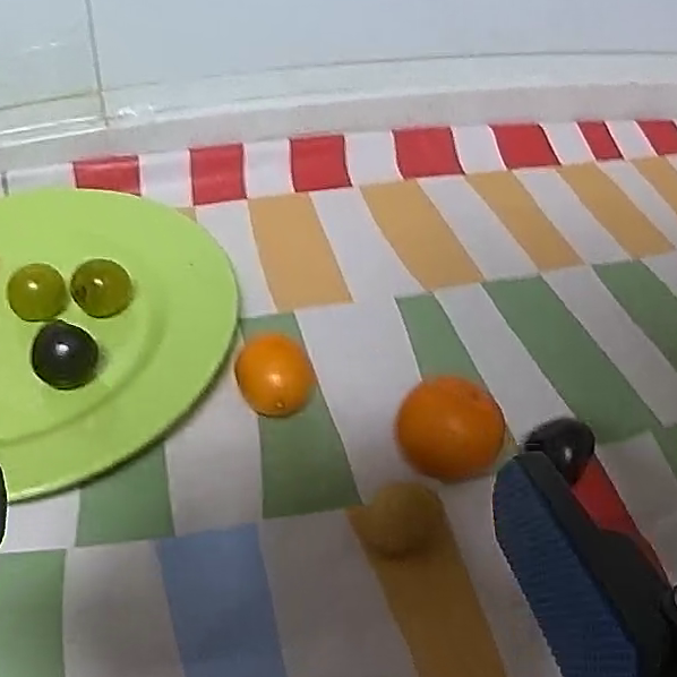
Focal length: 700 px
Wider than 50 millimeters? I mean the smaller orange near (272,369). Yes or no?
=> no
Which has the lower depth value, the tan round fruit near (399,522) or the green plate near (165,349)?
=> the tan round fruit
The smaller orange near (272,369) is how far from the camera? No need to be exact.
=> 270 millimeters
